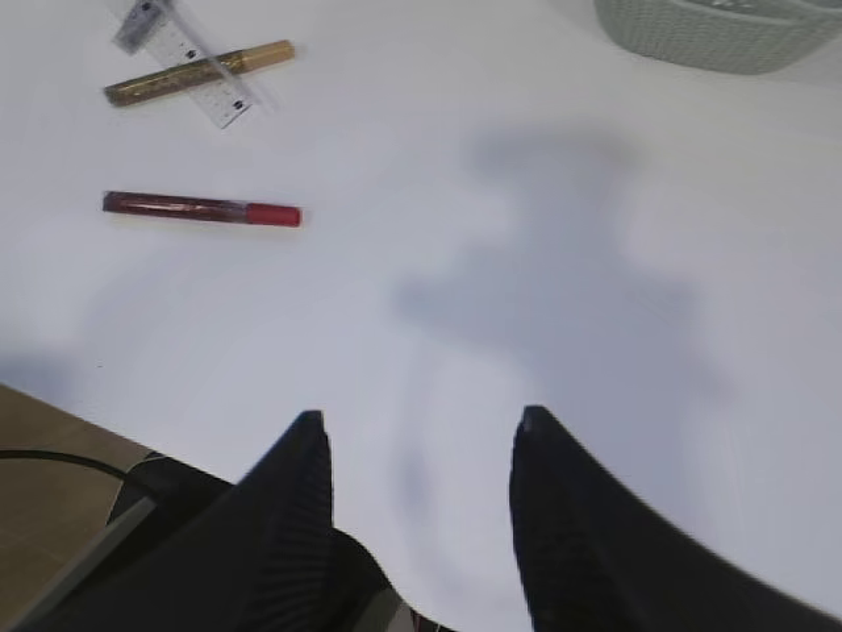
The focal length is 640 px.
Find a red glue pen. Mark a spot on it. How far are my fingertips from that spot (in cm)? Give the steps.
Where the fingertips would meet: at (417, 426), depth: about 12.1 cm
Red glue pen: at (200, 210), depth: about 41.5 cm
Forward = object depth - fingertip depth = 41.5 - 12.1 = 29.4 cm
Right of the fingertips: about -14.2 cm
Down from the fingertips: about -7.8 cm
Straight-line distance = sqrt(forward^2 + right^2 + down^2) = sqrt(29.4^2 + (-14.2)^2 + (-7.8)^2) = 33.6 cm
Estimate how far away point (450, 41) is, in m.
0.435
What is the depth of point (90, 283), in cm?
42.6
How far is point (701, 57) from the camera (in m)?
0.394
